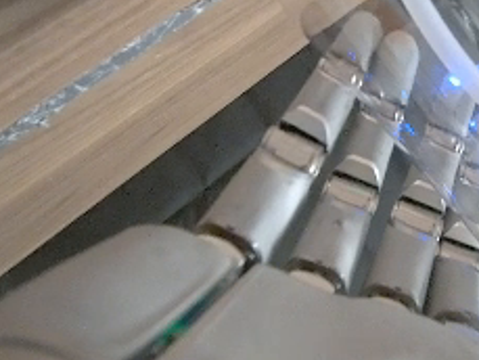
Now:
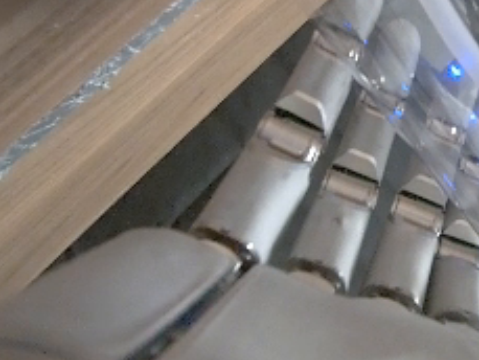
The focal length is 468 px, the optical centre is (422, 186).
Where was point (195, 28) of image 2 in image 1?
[157, 67]
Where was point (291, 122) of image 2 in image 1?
moved
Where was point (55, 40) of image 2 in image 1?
out of view
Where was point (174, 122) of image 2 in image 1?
[130, 156]
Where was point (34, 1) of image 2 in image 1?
out of view
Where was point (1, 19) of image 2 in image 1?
out of view
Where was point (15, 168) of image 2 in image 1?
out of view
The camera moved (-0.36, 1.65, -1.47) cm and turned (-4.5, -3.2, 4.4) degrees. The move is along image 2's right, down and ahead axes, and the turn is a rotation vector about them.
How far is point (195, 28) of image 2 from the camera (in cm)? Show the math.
Match in image 1: (157, 67)
Lens distortion: small, but non-square pixels can throw off triangulation
Depth by eye ≈ 28.0 cm
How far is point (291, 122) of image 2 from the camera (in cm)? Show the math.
Match in image 1: it moved, so can't triangulate
Depth by eye ≈ 10.6 cm
